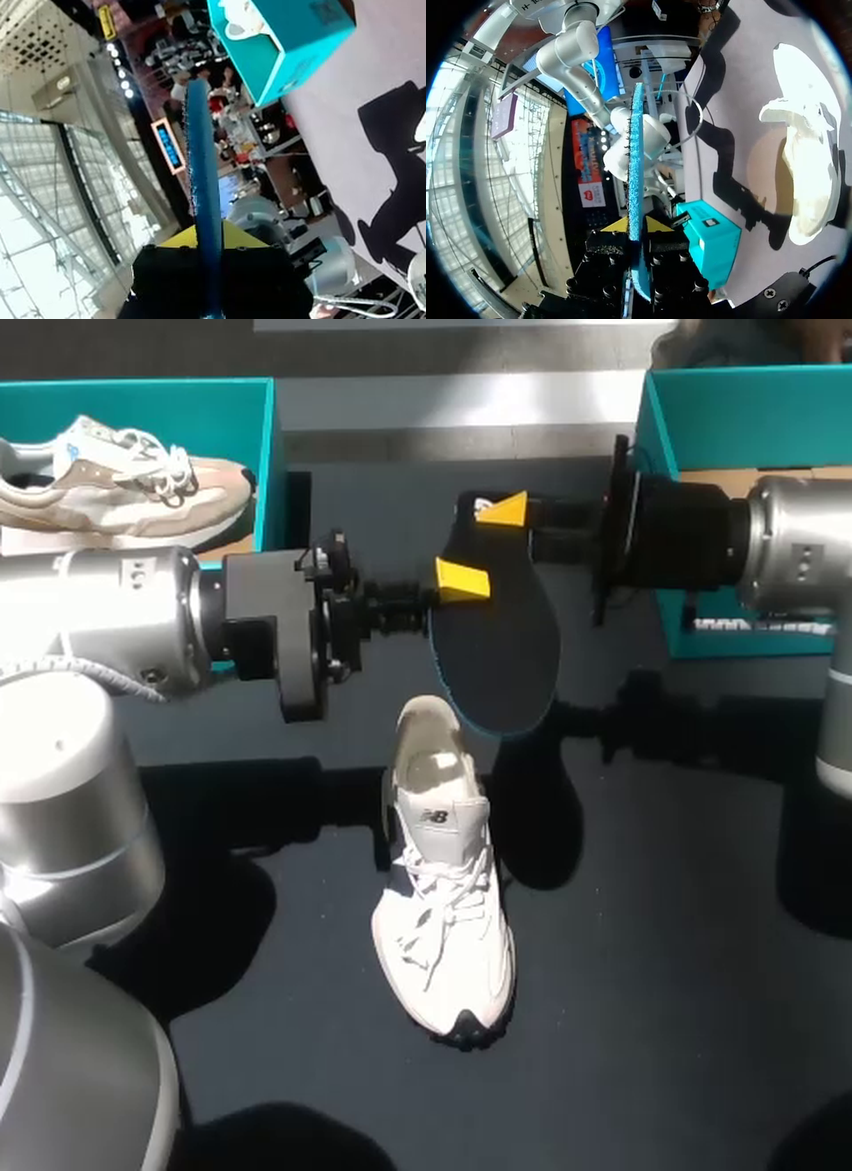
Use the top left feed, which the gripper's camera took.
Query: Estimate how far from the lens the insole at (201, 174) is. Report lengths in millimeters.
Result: It's 84mm away.
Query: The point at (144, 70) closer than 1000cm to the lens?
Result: Yep
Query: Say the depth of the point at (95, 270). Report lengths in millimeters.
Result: It's roughly 4570mm from the lens.
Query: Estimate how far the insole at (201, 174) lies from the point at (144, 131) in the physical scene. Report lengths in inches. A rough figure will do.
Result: Roughly 280in in a straight line.
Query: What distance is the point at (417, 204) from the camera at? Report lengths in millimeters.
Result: 325mm.
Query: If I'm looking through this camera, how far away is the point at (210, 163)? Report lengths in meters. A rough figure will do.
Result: Roughly 0.09m from the viewpoint.
